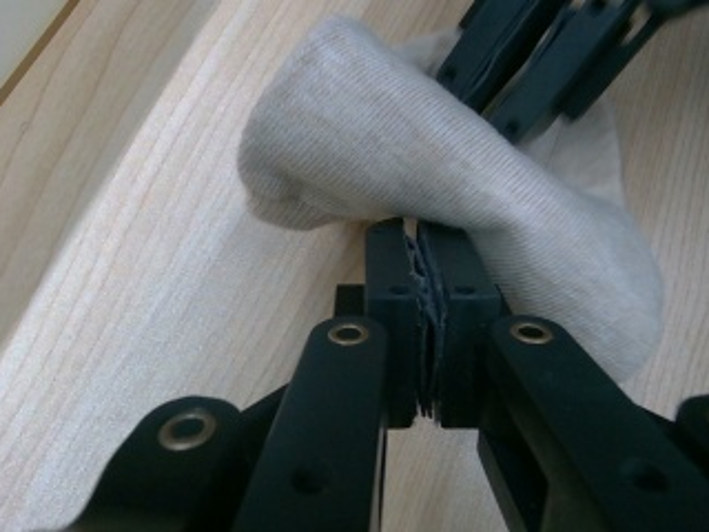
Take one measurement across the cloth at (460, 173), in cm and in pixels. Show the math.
True size ≈ 7.3 cm
Opposite edges: (268, 86), (654, 261)
Apparent size = √((654 - 268)² + (261 - 86)²) = 424 px
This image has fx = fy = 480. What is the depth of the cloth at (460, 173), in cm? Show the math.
Distance = focal length × true size / apparent size = 480 × 7.3 / 424 = 8.3 cm
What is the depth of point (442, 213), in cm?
8.3
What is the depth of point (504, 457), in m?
0.070
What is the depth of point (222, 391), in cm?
12.0
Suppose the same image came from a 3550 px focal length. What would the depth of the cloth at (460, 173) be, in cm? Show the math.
Distance = focal length × true size / apparent size = 3550 × 7.3 / 424 = 61.1 cm
